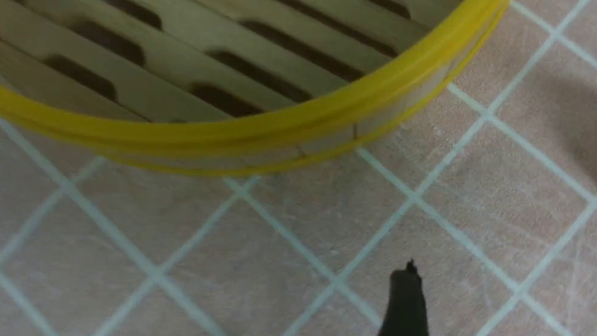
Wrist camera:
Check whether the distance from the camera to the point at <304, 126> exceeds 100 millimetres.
Yes
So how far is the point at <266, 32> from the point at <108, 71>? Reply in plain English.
Straight-line distance, the point at <266, 32> to the point at <108, 71>: 62 millimetres.
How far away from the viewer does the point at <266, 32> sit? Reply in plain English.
The range from the camera to the point at <266, 32> is 220 millimetres.
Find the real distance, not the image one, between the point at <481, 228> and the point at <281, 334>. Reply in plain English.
A string stretched from the point at <481, 228> to the point at <281, 334> would measure 89 millimetres.
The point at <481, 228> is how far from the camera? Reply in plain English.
The camera is separated from the point at <481, 228> by 213 millimetres.
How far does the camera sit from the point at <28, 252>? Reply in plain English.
The camera's distance to the point at <28, 252> comes out to 232 millimetres.
